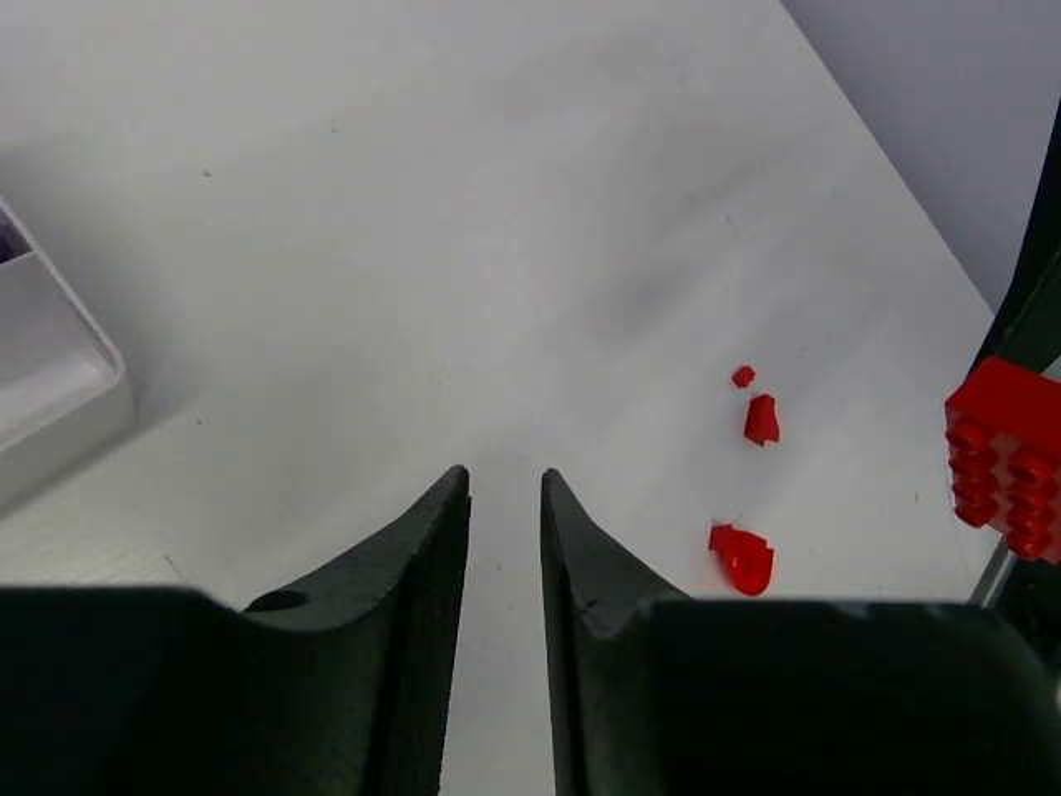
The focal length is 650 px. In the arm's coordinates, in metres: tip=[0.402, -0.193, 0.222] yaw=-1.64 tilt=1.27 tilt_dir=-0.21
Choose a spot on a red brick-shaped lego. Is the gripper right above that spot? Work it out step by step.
Red brick-shaped lego: at (1003, 415)
Spot straight below the gripper: (345, 568)
Gap right in the picture ≈ 0.121 m
Gap up in the picture ≈ 0.020 m
Picture right, in the arm's axes = (cos(yaw), sin(yaw)) = (cos(-1.64), sin(-1.64)) = (-0.069, -0.998)
Picture up, in the arm's axes = (-sin(yaw), cos(yaw)) = (0.998, -0.069)
Move = gap right * picture right + gap up * picture up = 0.121 * (-0.069, -0.998) + 0.020 * (0.998, -0.069) = (0.012, -0.122) m
Goal = tip + move = (0.402, -0.193) + (0.012, -0.122) = (0.414, -0.315) m
Distance to move = sqrt(0.012^2 + (-0.122)^2) = 0.123 m
Lined up (within 0.02 m)? 0.123 >= 0.02, so no
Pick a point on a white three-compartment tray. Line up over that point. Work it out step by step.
White three-compartment tray: at (63, 382)
Spot straight below the gripper: (345, 568)
Gap right in the picture ≈ -0.136 m
Gap up in the picture ≈ 0.074 m
Picture right, in the arm's axes = (cos(yaw), sin(yaw)) = (cos(-1.64), sin(-1.64)) = (-0.069, -0.998)
Picture up, in the arm's axes = (-sin(yaw), cos(yaw)) = (0.998, -0.069)
Move = gap right * picture right + gap up * picture up = -0.136 * (-0.069, -0.998) + 0.074 * (0.998, -0.069) = (0.083, 0.131) m
Goal = tip + move = (0.402, -0.193) + (0.083, 0.131) = (0.485, -0.062) m
Distance to move = sqrt(0.083^2 + 0.131^2) = 0.155 m
Lined up already (within 0.02 m)? 0.155 >= 0.02, so no
